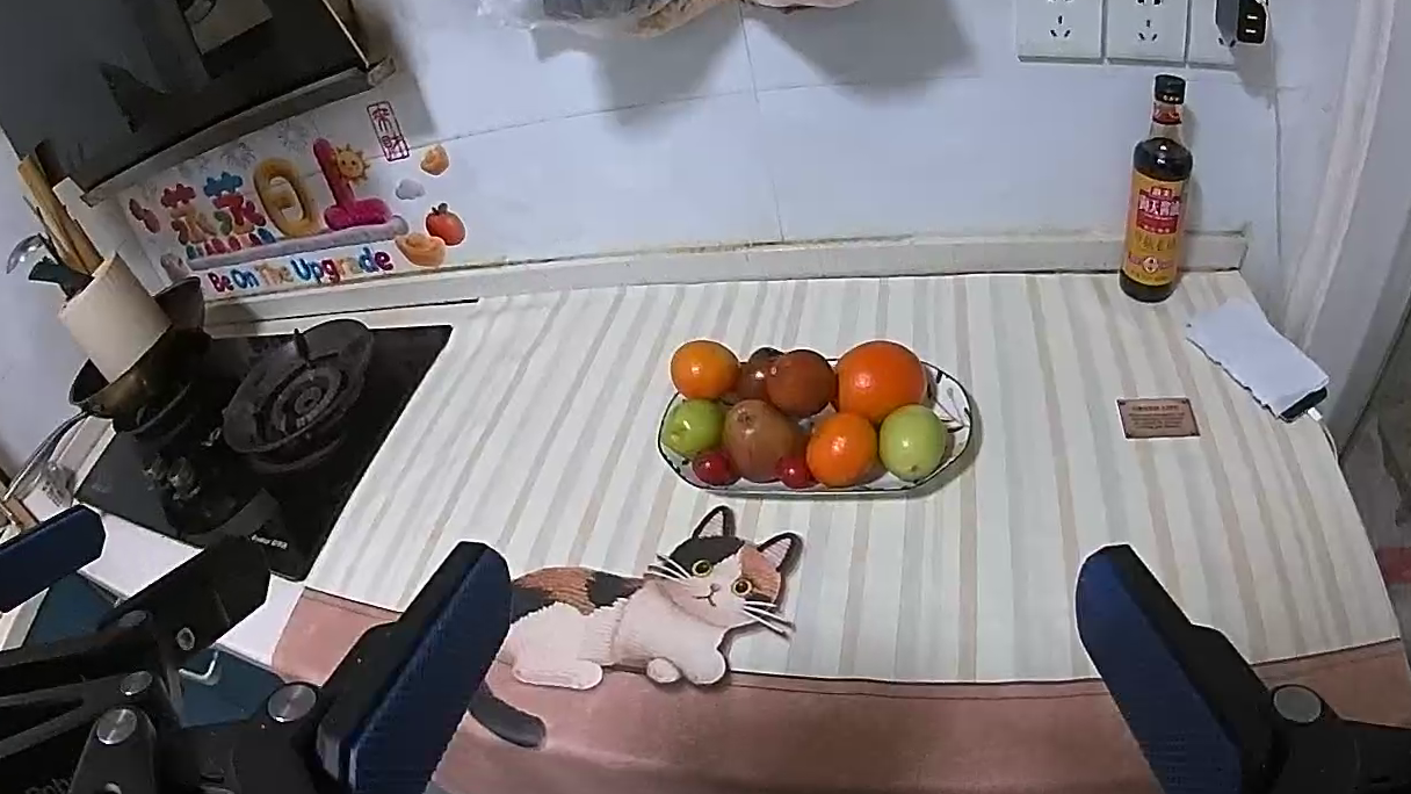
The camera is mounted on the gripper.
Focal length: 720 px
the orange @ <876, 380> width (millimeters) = 79
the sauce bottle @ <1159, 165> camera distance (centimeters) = 62.5
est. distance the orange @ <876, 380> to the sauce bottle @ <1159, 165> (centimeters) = 35.9
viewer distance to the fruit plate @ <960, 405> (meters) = 0.622
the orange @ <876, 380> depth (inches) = 23.3
